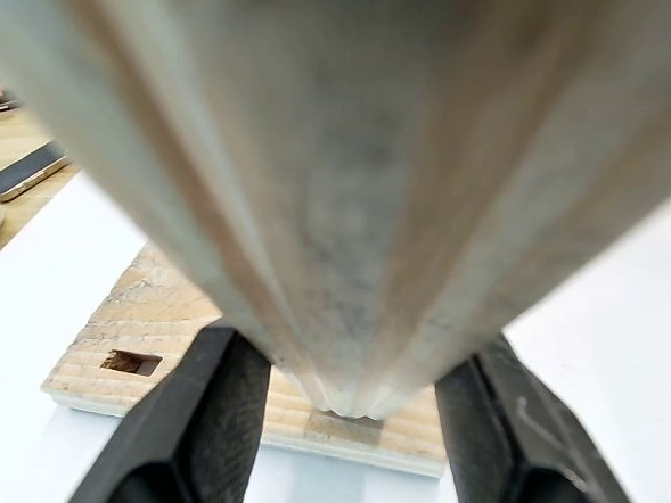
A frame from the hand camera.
The distance between the lens and the surface at <373, 80> is 3 cm.
Between the surface at <391, 231> and the surface at <427, 355>, the one more in the foreground is the surface at <391, 231>.
A straight line from the surface at <427, 355> to the surface at <373, 80> would be 5 cm long.
Along the viewing axis, the surface at <392, 389> lies beyond the surface at <221, 26> by 5 cm.
Seen from the camera, the surface at <13, 448> lies at a depth of 20 cm.
Straight-line distance, the surface at <392, 389> to the surface at <391, 231>: 5 cm.
The surface at <11, 173> appears at a camera distance of 43 cm.
